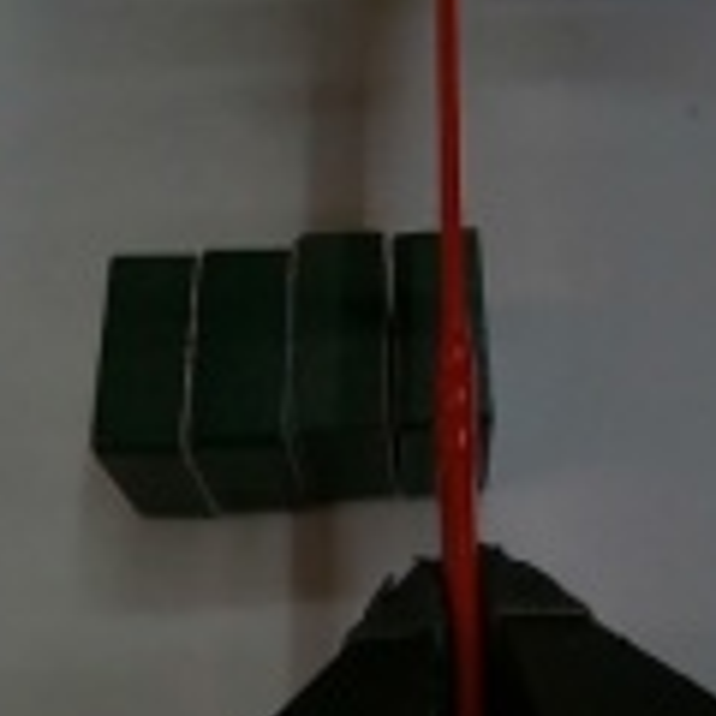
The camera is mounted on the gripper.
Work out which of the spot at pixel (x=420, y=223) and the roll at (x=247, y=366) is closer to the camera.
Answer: The roll at (x=247, y=366).
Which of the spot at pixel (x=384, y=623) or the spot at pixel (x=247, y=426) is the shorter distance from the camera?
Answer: The spot at pixel (x=384, y=623).
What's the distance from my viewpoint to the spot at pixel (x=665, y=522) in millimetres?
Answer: 226 millimetres.
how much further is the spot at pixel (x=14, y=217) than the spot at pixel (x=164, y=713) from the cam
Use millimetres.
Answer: 47 millimetres.
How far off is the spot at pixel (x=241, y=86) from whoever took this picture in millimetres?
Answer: 275 millimetres.
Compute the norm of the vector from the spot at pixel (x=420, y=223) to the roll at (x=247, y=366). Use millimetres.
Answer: 73 millimetres.
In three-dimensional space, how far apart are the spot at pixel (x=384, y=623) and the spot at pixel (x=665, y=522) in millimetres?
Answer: 138 millimetres.
